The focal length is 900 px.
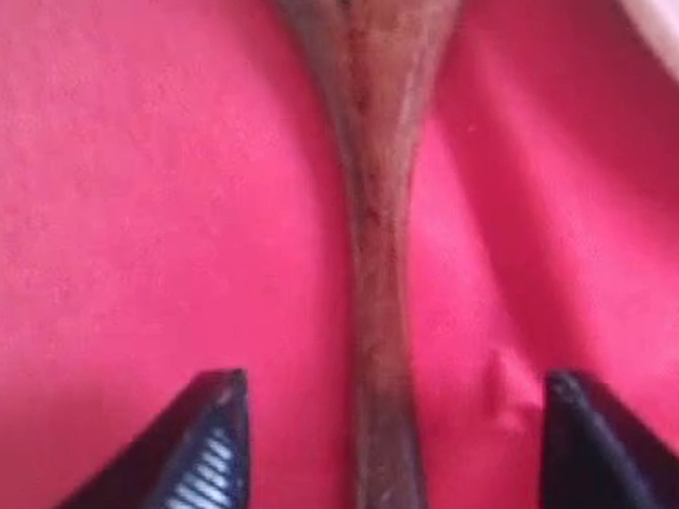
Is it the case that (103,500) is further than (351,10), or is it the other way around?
(351,10)

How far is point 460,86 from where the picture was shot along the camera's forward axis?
12.2 centimetres

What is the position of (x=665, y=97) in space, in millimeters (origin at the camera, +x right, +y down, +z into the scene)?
(45, -21, 120)

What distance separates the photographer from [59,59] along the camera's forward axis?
0.125m

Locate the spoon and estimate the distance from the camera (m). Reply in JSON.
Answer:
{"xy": [367, 72], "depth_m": 0.116}

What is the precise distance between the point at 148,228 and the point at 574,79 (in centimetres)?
6.4

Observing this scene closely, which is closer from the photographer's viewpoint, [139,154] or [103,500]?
[103,500]

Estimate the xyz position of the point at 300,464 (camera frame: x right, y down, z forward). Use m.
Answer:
(-0.006, 0.032, 0.142)

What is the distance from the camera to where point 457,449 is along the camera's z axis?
0.137 meters

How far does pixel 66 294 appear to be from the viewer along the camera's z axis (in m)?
0.136

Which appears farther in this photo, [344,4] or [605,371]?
[605,371]

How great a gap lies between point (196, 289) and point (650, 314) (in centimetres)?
6.7

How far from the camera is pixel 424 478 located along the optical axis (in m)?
0.138

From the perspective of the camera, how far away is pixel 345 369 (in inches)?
5.38

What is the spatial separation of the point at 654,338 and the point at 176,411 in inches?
2.78

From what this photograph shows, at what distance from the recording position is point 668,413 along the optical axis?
135mm

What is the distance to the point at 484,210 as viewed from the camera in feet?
0.417
